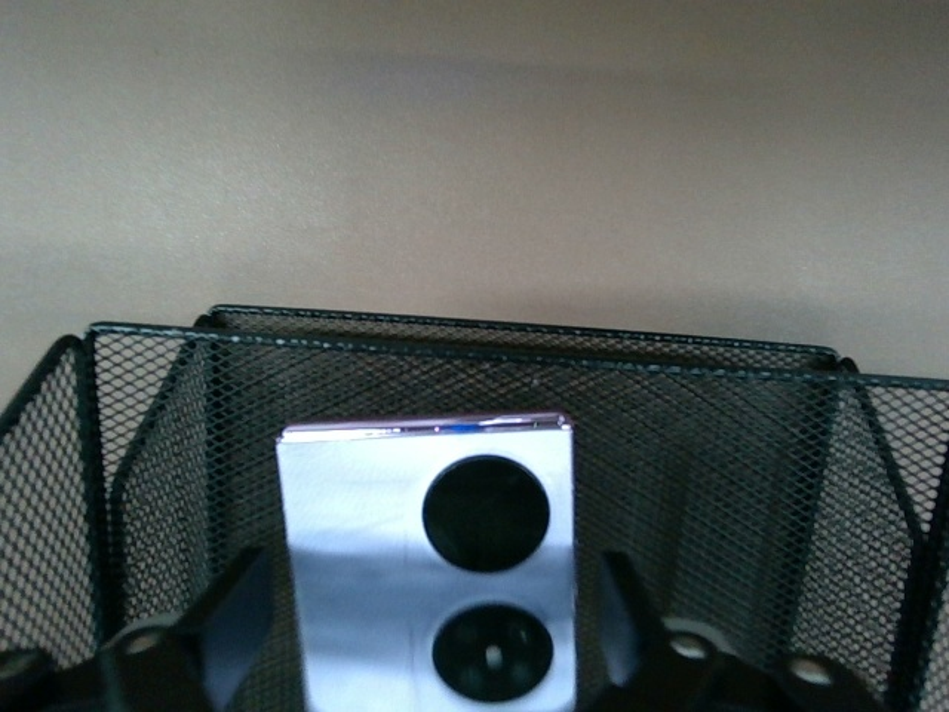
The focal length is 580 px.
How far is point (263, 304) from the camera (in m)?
0.22
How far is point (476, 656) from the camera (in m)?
0.14
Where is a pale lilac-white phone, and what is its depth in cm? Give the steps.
Location: (355, 506)
Edges: (290, 567), (574, 561)
Size in the image = √((574 - 290)² + (567 - 561)²) = 284 px
Real size ≈ 6.8 cm
Depth = focal length · real size / size in the image = 580 · 6.8 / 284 = 13.9 cm
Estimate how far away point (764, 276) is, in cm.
21.6
